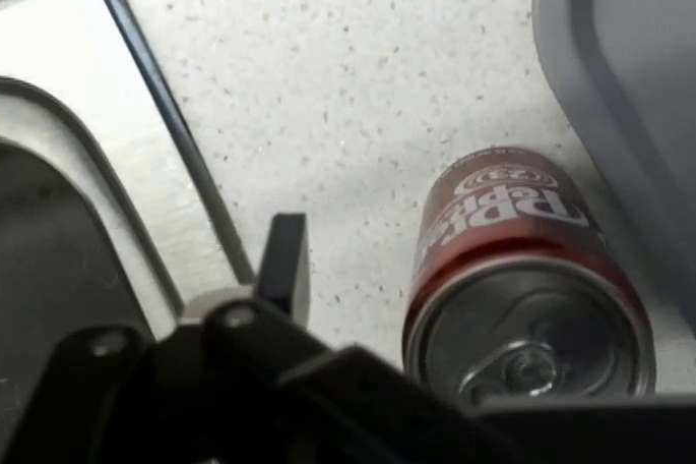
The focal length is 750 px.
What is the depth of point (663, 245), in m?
0.260
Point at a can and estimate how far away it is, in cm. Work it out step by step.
Pixel: (526, 327)
Opposite edges: (414, 281), (619, 267)
Span in pixels = sqrt((619 - 414)**2 + (281 - 267)**2) = 205 px
Real span ~ 4.6 cm
Distance from the camera = focal length * real span / span in pixels = 750 * 4.6 / 205 = 16.8 cm
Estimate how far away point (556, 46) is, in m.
0.242
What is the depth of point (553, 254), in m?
0.162
